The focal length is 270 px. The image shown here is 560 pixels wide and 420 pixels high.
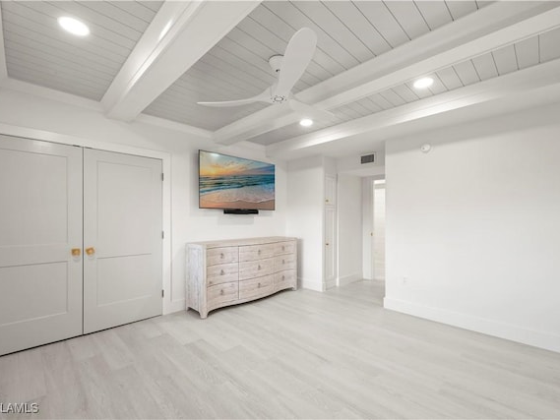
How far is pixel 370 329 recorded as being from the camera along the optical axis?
3080mm

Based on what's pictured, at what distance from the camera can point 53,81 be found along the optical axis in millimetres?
2663

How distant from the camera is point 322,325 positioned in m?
3.21

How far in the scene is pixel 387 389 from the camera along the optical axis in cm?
202

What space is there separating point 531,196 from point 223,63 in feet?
10.7

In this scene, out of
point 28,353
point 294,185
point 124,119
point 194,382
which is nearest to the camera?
point 194,382

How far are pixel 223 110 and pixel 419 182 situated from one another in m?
2.66

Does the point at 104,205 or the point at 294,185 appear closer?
the point at 104,205

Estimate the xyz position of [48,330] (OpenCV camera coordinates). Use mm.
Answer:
(-2321, 1218, 2776)

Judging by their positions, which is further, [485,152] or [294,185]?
[294,185]

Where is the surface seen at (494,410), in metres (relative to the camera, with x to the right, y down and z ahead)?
(1.43, 1.34, 1.77)

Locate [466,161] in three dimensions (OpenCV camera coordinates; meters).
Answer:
(2.19, -0.56, 3.12)

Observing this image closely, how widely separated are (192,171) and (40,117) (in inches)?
65.6

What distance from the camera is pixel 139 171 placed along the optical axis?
3391 millimetres

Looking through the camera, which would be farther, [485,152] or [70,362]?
[485,152]

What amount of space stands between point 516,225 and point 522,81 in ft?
4.65

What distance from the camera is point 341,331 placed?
3.01 m

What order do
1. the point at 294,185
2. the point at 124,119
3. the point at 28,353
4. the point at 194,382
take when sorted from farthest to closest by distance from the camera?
the point at 294,185, the point at 124,119, the point at 28,353, the point at 194,382

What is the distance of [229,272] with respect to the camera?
3728 mm

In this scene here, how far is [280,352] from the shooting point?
2.57 m

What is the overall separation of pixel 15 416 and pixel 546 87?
4677 millimetres

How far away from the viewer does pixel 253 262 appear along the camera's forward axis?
4017 millimetres

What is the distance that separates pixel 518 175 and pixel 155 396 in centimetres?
388
